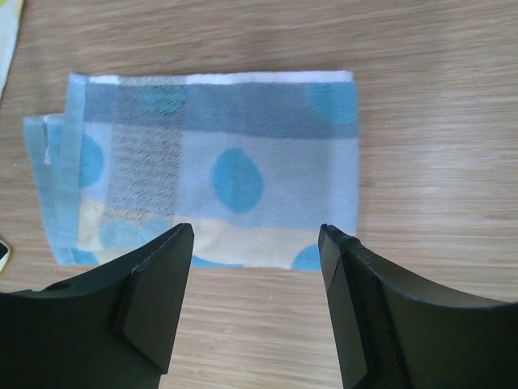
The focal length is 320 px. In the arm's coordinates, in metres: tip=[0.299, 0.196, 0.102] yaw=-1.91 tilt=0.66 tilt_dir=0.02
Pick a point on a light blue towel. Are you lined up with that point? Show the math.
Light blue towel: at (241, 156)
Where the gripper would land if it went straight down: (284, 193)
Error right in the picture ≈ -0.030 m
Error up in the picture ≈ 0.024 m
Picture right, in the arm's axes = (cos(yaw), sin(yaw)) = (cos(-1.91), sin(-1.91)) = (-0.333, -0.943)
Picture up, in the arm's axes = (-sin(yaw), cos(yaw)) = (0.943, -0.333)
Move = error right × picture right + error up × picture up = -0.030 × (-0.333, -0.943) + 0.024 × (0.943, -0.333) = (0.033, 0.020) m
Goal = tip + move = (0.299, 0.196) + (0.033, 0.020) = (0.332, 0.216) m
Length of the move = √(0.033² + 0.020²) = 0.039 m
Lined up (within 0.02 m)? 0.039 ≥ 0.02, so no
